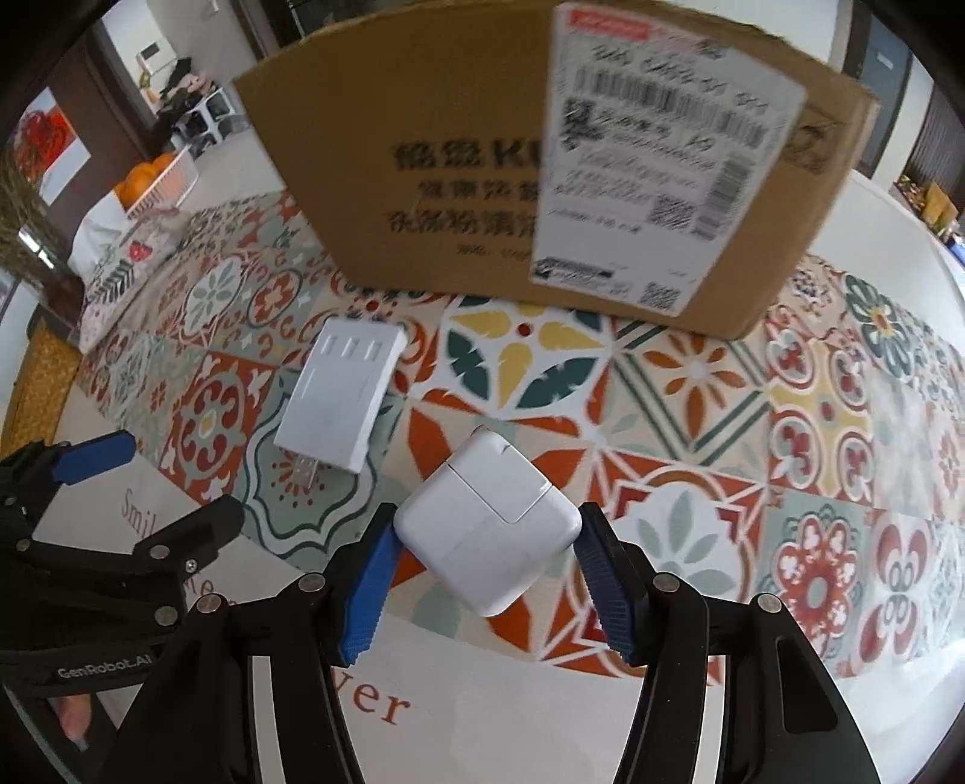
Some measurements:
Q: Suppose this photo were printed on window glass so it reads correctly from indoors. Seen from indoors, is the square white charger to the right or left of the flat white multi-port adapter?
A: Right
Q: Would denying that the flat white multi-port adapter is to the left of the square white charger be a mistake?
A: Yes
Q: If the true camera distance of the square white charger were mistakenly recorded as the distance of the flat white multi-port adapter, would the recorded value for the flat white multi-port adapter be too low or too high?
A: Too low
